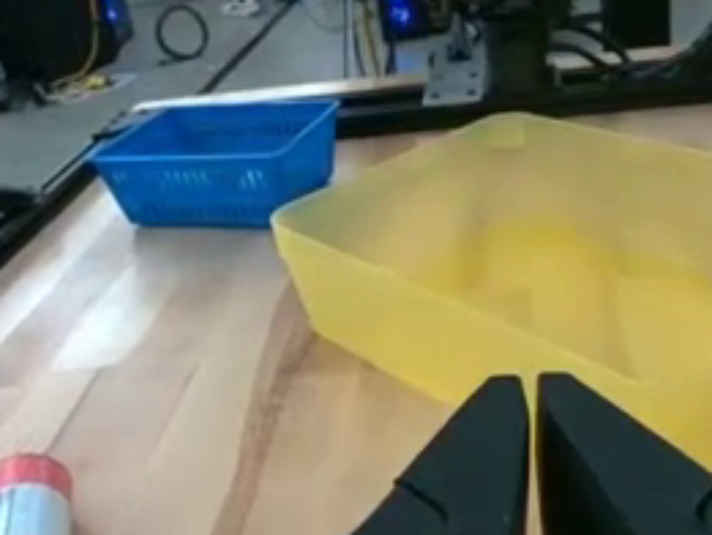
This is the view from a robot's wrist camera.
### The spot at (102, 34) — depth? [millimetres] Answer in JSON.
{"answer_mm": 4118}

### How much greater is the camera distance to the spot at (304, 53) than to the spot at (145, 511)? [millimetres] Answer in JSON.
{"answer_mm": 3470}

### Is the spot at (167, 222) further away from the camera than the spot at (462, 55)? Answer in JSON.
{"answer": false}

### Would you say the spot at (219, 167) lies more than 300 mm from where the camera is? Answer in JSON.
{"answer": true}

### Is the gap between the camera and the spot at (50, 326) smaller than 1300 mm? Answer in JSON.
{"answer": true}

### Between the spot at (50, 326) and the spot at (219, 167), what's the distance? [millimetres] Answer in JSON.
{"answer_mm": 144}

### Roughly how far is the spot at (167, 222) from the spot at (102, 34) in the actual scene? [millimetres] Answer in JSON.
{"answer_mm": 3764}

